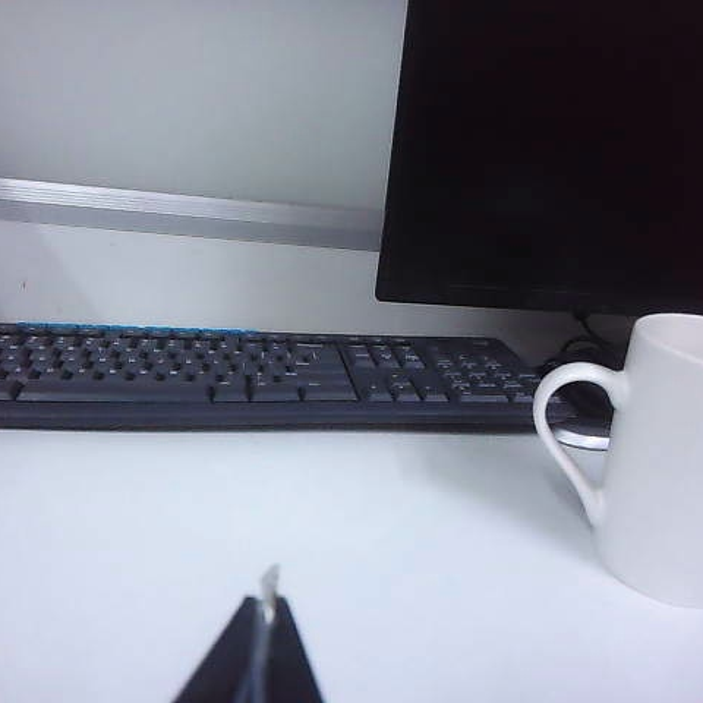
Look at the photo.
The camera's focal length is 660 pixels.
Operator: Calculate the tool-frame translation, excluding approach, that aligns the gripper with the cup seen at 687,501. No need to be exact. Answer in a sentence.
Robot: The in-plane displacement from the gripper axis to the cup seen at 687,501 amounts to 16 cm to the right and 12 cm down.
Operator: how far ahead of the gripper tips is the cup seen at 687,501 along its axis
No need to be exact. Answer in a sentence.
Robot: Ignoring sideways offset, the cup seen at 687,501 is ahead of the fingertips along the gripper's axis by 16 cm.
